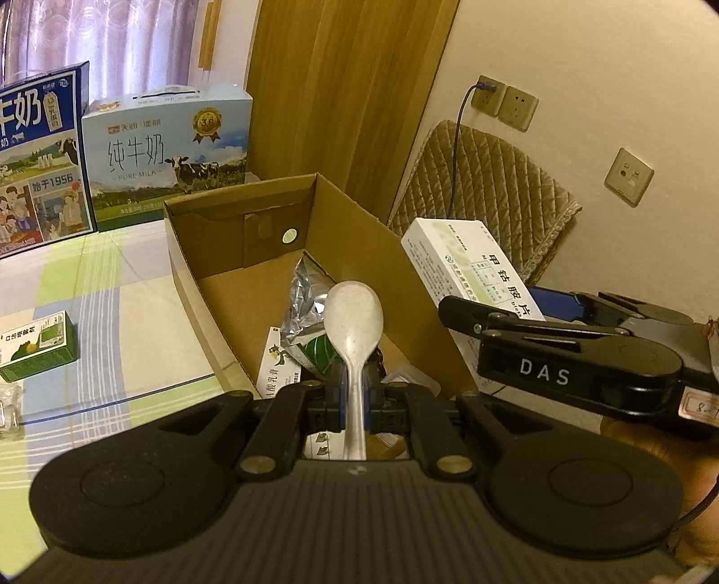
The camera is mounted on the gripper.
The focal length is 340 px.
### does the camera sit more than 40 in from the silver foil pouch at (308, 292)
no

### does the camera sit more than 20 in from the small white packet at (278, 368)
no

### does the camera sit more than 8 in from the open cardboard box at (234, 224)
yes

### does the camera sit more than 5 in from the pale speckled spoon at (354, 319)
yes

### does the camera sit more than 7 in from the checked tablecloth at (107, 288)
yes

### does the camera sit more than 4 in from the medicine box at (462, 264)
yes

